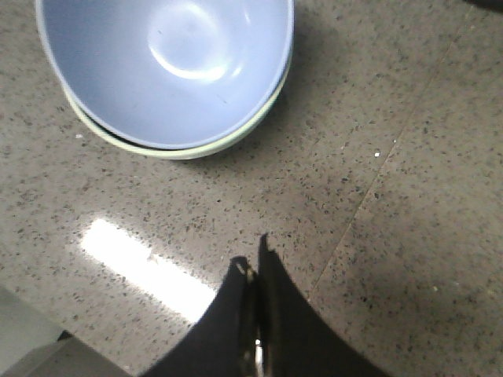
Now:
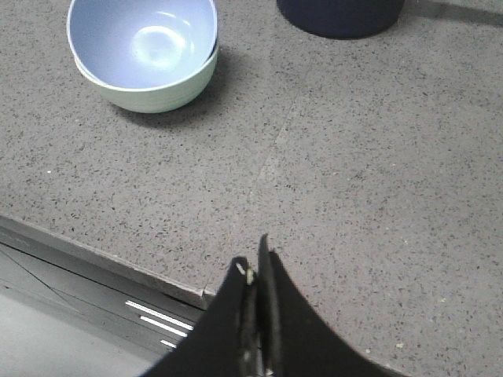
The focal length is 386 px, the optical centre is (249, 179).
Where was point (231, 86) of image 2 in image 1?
[302, 95]
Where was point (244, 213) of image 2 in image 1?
hidden
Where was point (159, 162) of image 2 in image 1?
[186, 227]
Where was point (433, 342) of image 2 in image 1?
out of view
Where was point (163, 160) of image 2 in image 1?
[192, 224]
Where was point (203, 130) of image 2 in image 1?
[253, 178]
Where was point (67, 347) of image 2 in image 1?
hidden
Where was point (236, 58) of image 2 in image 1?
[317, 36]
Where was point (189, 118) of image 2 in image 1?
[234, 152]
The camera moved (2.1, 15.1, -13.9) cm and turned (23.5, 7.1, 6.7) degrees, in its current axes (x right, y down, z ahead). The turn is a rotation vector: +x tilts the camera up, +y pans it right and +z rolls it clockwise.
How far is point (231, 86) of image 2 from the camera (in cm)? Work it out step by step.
Match in image 1: (302, 95)
Lens distortion: small
Without the rotation = (302, 95) rotated by (-23.5, -7.1, -6.7) degrees = (252, 253)
Parallax in y = 253 − 86 = 167 px
Pixels from centre = 253 − 179 = 74 px
Depth = (focal length × move down − pixels from centre × move ahead) / parallax = (386 × 15.1 − 74 × (-13.9)) / 167 = (5828.6 − (-1028.6)) / 167 = 6857.2 / 167 = 41.1 cm
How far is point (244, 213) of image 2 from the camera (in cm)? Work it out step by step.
Match in image 1: hidden, so can't triangulate
Depth by eye ≈ 32.4 cm
